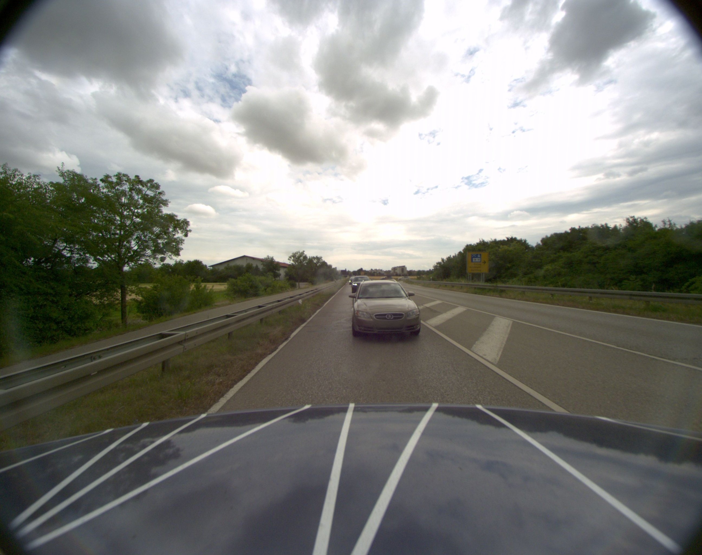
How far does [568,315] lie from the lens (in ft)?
30.3

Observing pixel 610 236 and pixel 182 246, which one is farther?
pixel 610 236

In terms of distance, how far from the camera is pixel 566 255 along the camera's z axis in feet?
77.1

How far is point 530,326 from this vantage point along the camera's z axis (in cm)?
745

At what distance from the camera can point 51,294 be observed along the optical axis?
6831 millimetres

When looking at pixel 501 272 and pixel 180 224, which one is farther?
pixel 501 272

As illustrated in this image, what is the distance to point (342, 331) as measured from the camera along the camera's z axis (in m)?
7.69

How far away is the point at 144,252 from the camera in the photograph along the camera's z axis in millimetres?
9395

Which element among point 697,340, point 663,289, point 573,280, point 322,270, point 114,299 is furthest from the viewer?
point 322,270

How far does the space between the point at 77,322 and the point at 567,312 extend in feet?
56.5

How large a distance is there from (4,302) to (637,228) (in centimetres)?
3618

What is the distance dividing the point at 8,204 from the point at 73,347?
3.55 m

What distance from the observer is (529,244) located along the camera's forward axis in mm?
34891

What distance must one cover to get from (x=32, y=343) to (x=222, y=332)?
6129 mm

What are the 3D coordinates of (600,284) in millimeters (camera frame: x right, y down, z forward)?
(18576, 343, 18429)

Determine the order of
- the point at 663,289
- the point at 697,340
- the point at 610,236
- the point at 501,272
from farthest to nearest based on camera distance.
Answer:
the point at 501,272
the point at 610,236
the point at 663,289
the point at 697,340

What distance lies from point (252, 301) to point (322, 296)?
17.6 feet

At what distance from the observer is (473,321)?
8.58 metres

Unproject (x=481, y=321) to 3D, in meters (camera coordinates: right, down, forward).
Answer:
(4.51, 1.42, 8.60)

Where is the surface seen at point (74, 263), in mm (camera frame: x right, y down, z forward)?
(-9066, -542, 8040)

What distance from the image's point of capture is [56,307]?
6979 millimetres

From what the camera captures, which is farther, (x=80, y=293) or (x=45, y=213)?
(x=80, y=293)

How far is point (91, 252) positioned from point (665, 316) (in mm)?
17433
